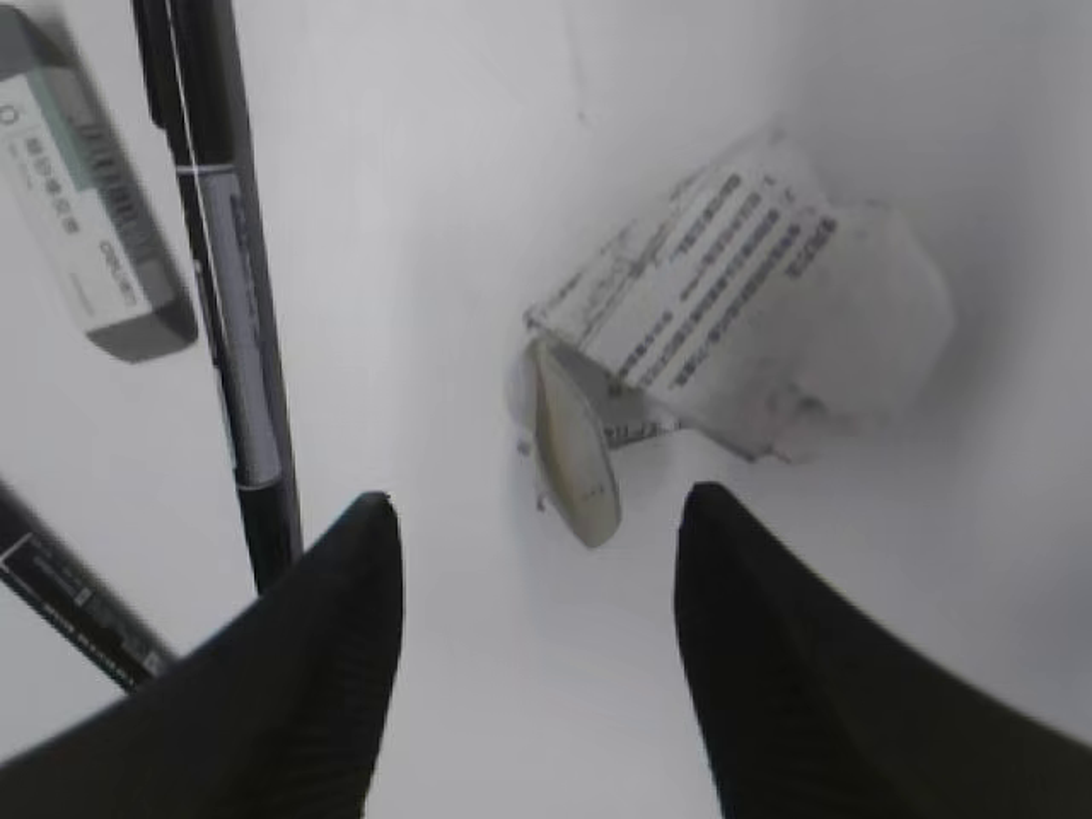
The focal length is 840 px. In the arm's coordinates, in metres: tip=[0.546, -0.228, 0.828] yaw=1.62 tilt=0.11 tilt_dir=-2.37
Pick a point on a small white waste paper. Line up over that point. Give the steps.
Small white waste paper: at (763, 316)
Spot straight below the gripper: (548, 481)
Error right in the picture: about 0.040 m
Error up in the picture: about 0.022 m
Picture right, in the arm's axes = (cos(yaw), sin(yaw)) = (cos(1.62), sin(1.62)) = (-0.049, 0.999)
Picture up, in the arm's axes = (-sin(yaw), cos(yaw)) = (-0.999, -0.049)
Move = error right * picture right + error up * picture up = 0.040 * (-0.049, 0.999) + 0.022 * (-0.999, -0.049) = (-0.024, 0.039) m
Goal = tip + move = (0.546, -0.228) + (-0.024, 0.039) = (0.522, -0.189) m
Distance to move = sqrt((-0.024)^2 + 0.039^2) = 0.046 m
Already lined up (within 0.02 m)? 0.046 >= 0.02, so no
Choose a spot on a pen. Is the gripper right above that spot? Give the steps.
Pen: at (188, 34)
Spot straight below the gripper: (548, 481)
Error right in the picture: about -0.061 m
Error up in the picture: about 0.071 m
Picture right, in the arm's axes = (cos(yaw), sin(yaw)) = (cos(1.62), sin(1.62)) = (-0.049, 0.999)
Picture up, in the arm's axes = (-sin(yaw), cos(yaw)) = (-0.999, -0.049)
Move = error right * picture right + error up * picture up = -0.061 * (-0.049, 0.999) + 0.071 * (-0.999, -0.049) = (-0.068, -0.064) m
Goal = tip + move = (0.546, -0.228) + (-0.068, -0.064) = (0.478, -0.292) m
Distance to move = sqrt((-0.068)^2 + (-0.064)^2) = 0.093 m
Lined up (within 0.02 m)? 0.093 >= 0.02, so no
